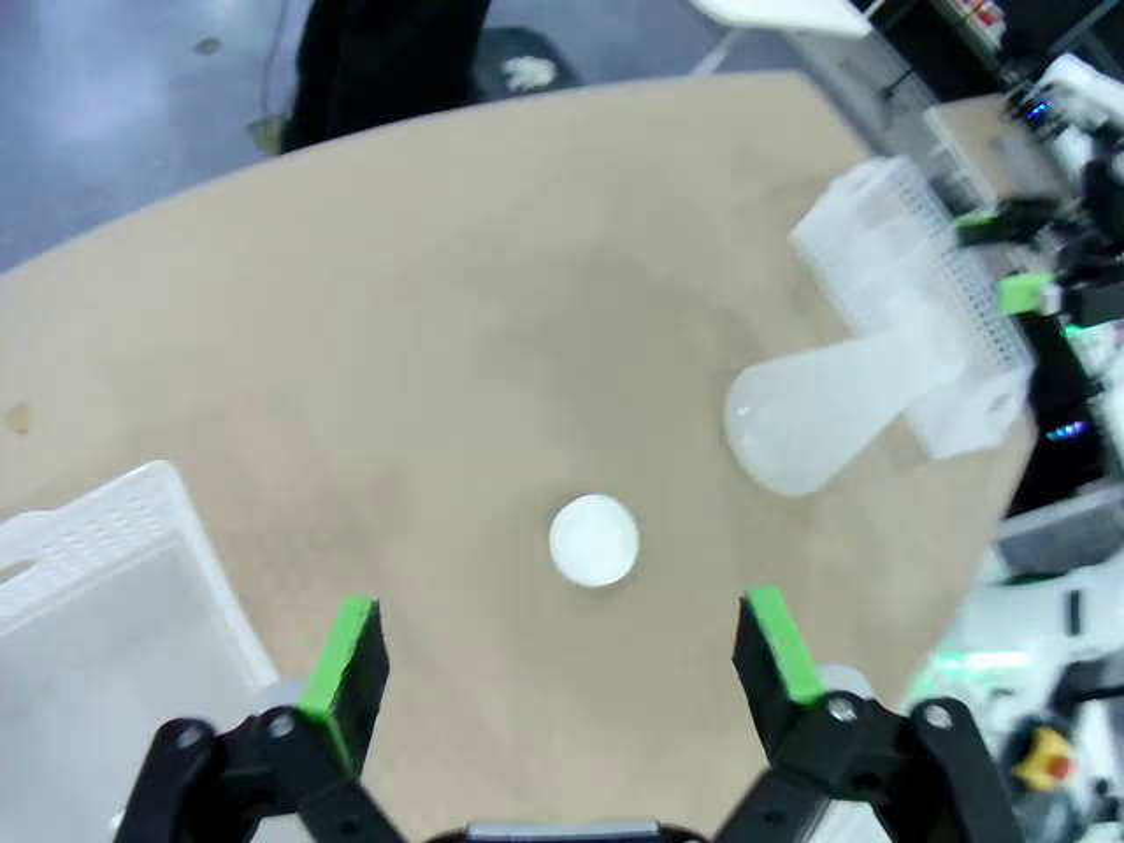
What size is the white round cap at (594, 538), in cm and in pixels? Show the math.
True size ≈ 5.4 cm
Edges: (594, 494), (594, 585)
Size in the image = 585 − 494 = 91 px
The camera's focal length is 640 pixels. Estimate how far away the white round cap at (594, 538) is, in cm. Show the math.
Distance from the camera = focal length × true size / size in the image = 640 × 5.4 / 91 = 38.0 cm
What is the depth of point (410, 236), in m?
0.39
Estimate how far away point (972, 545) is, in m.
0.55
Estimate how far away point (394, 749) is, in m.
0.29
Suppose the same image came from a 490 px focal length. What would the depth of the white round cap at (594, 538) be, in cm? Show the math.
Distance from the camera = focal length × true size / size in the image = 490 × 5.4 / 91 = 29.1 cm
